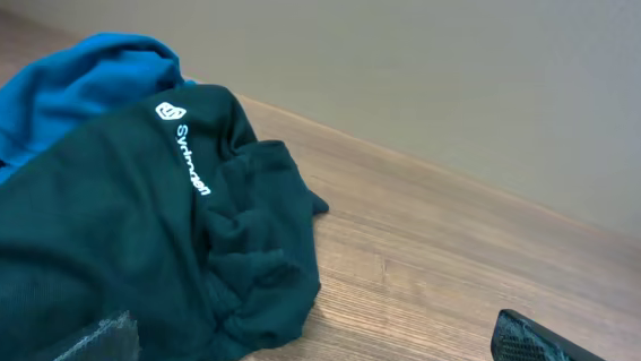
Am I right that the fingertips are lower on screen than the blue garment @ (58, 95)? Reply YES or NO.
YES.
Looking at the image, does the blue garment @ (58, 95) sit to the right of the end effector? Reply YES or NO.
NO.
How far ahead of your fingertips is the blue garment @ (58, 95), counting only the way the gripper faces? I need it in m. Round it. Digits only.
0.23
